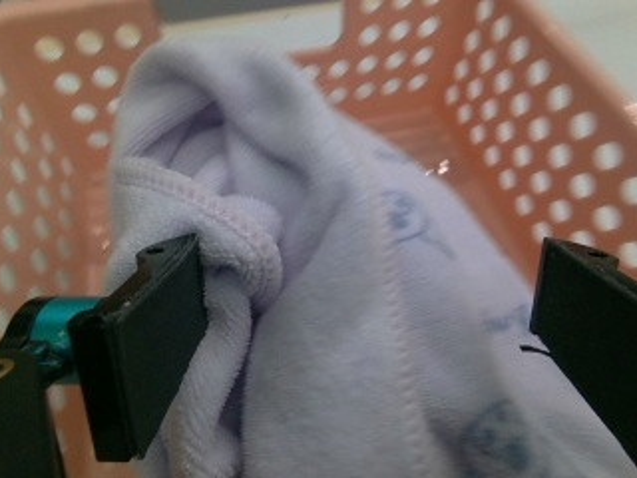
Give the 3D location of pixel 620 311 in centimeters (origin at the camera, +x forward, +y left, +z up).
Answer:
(7.2, -5.2, -1.2)

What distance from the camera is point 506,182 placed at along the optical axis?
0.21m

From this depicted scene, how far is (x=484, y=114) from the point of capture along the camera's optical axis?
0.21 m

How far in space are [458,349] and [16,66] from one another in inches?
7.67

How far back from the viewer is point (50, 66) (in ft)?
0.59

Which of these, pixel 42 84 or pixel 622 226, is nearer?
pixel 622 226

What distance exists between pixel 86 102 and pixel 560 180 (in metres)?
0.21

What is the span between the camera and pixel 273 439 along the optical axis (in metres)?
0.09

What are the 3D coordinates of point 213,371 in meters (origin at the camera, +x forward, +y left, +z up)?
(0.093, 0.022, -0.029)

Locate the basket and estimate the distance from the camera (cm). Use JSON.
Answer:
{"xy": [542, 128], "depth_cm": 17.7}

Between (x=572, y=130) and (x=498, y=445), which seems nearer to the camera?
(x=498, y=445)

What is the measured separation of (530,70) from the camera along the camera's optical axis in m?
0.18

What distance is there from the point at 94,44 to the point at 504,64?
17.6cm

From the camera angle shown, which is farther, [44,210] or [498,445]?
[44,210]

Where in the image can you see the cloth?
[353, 299]

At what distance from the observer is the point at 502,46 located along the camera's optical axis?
0.618ft

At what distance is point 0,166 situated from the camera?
153mm

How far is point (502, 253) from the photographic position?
0.668ft

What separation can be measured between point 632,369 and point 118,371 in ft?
0.27
